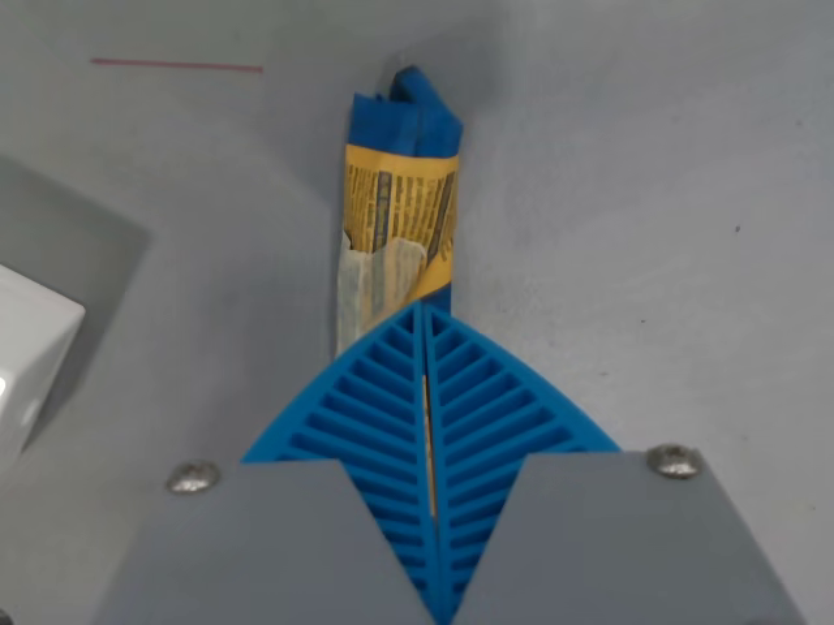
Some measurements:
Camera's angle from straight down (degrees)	24
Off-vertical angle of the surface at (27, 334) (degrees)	1
